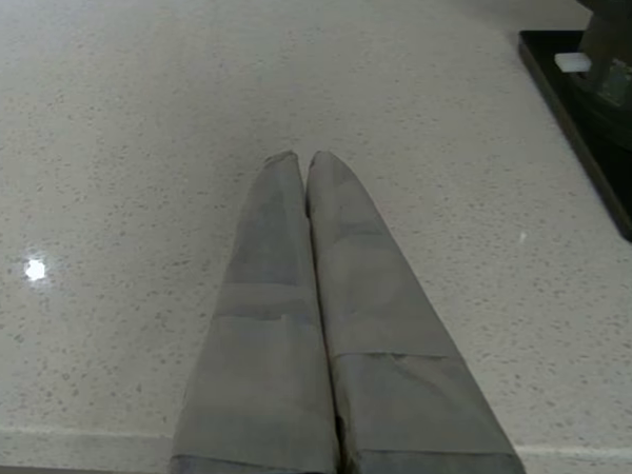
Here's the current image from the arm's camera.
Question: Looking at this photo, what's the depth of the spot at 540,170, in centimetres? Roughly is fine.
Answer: ~48 cm

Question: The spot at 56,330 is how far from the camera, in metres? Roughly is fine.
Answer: ~0.36 m

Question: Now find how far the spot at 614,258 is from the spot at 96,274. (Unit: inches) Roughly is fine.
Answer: ~12 in

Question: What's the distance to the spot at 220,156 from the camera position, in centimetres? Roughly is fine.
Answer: ~47 cm

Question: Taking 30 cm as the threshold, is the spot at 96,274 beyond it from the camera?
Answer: Yes

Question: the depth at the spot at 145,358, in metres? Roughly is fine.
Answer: ~0.35 m

